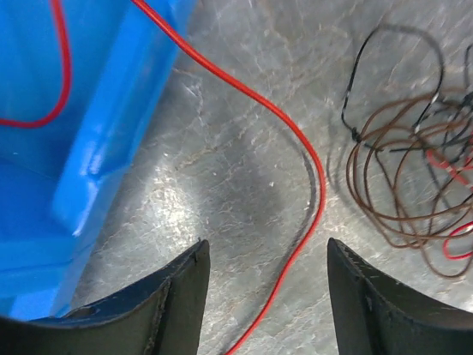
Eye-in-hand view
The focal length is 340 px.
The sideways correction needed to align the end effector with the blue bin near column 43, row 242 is 0.09 m left.
